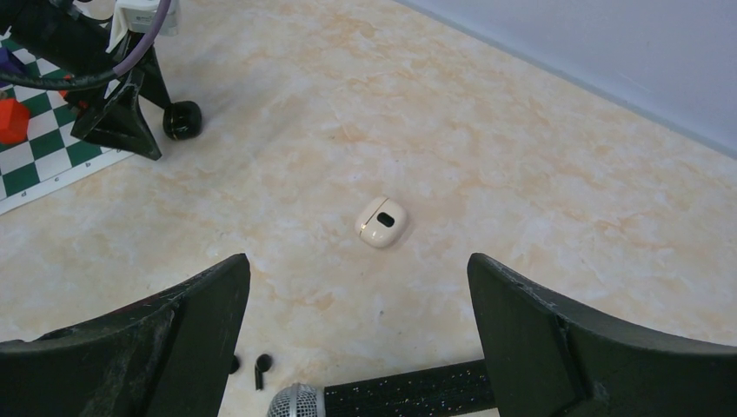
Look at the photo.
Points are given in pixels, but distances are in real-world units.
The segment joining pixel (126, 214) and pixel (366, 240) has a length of 27.7 centimetres.
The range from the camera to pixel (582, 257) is 39.2 centimetres.
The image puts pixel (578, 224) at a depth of 40.9 centimetres.
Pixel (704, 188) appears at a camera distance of 42.7 centimetres.
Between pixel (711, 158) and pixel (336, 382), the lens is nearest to pixel (336, 382).
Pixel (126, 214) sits 42.4 centimetres from the camera.
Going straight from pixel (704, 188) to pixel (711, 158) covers 4.8 centimetres.
